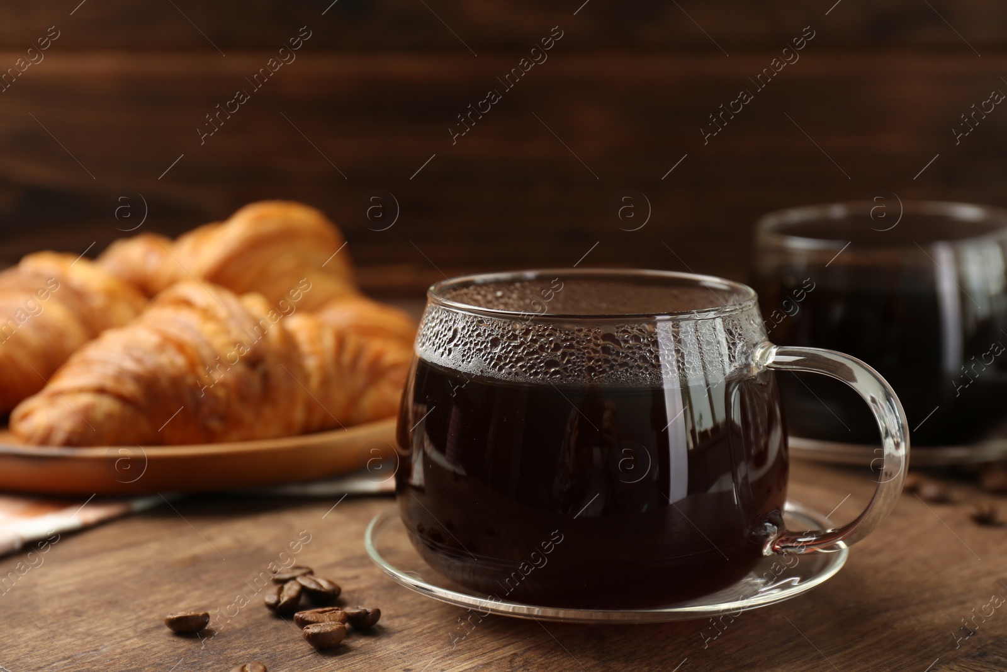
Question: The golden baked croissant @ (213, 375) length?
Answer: around 13 cm

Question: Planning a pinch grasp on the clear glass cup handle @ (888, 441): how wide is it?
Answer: About 4 cm, judging by the image.

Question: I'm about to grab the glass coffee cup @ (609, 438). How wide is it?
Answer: About 8 cm.

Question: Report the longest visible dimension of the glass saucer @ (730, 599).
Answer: I'd say 11 cm.

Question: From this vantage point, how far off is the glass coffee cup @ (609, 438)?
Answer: Around 34 cm.

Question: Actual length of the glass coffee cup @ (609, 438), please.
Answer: 12 cm, roughly.

